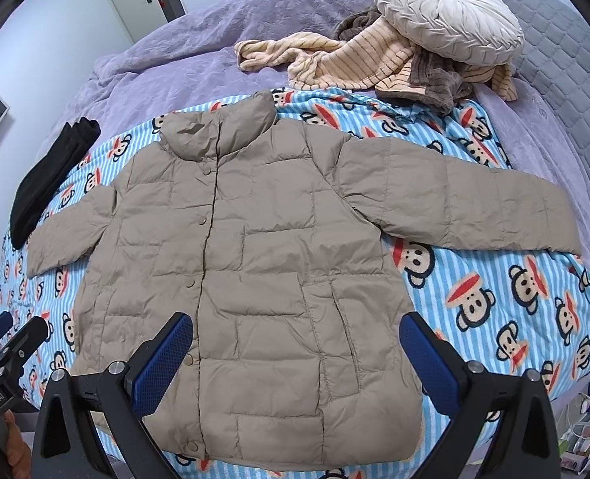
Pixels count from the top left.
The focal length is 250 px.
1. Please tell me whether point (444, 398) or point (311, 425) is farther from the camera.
Point (311, 425).
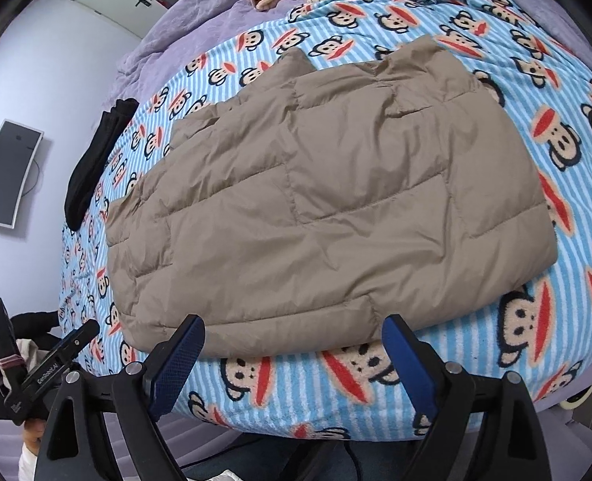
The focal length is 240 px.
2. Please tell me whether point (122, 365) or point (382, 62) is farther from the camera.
Point (122, 365).
